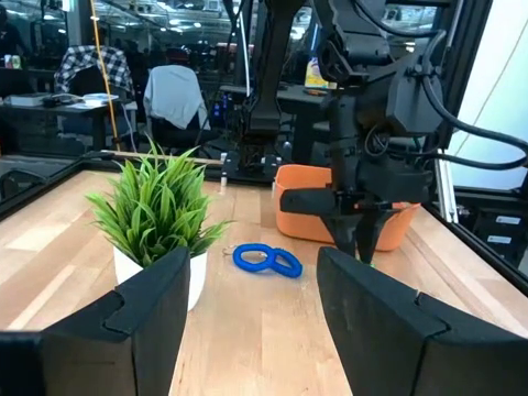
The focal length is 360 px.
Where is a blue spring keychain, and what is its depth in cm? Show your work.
Position in the image: (290, 270)
Endpoints: (233, 254), (300, 264)
Apparent size = sqrt((300 - 233)^2 + (264 - 254)^2) = 68 px
True size ≈ 8.8 cm
Depth = focal length * true size / apparent size = 360 * 8.8 / 68 = 46.6 cm
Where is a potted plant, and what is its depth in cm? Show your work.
Position in the image: (151, 215)
Endpoints: (115, 252), (205, 212)
Apparent size = sqrt((205 - 115)^2 + (252 - 212)^2) = 98 px
True size ≈ 8.7 cm
Depth = focal length * true size / apparent size = 360 * 8.7 / 98 = 32.0 cm
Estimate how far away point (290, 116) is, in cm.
123.7
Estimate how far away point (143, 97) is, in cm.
143.3
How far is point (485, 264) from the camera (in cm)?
50.2
